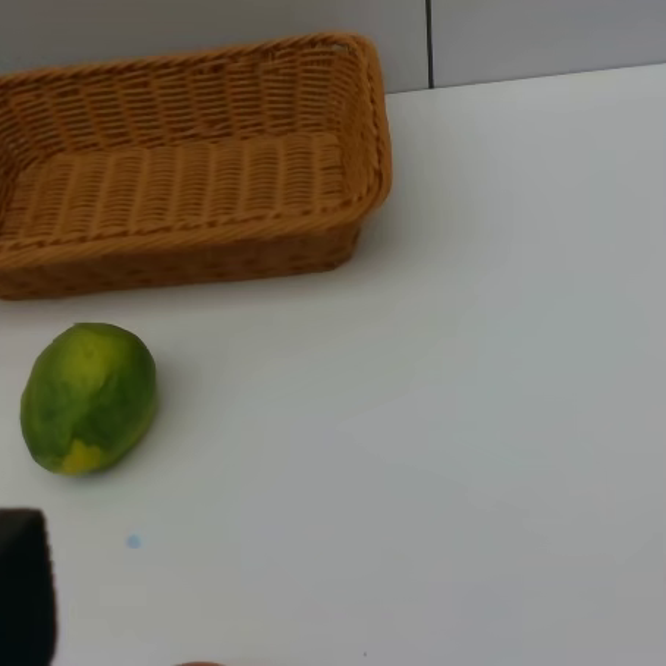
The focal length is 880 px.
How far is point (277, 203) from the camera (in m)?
0.583
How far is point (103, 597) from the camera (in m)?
0.418
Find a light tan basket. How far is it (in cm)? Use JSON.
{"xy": [235, 163], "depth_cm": 62.0}
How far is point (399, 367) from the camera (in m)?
0.489
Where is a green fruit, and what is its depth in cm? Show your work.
Position in the image: (88, 398)
Edge pixels: (88, 323), (88, 471)
Span in the image = 471 - 323 = 148 px
True span ≈ 7.6 cm
Depth = focal length × true span / span in the image = 880 × 7.6 / 148 = 45.2 cm
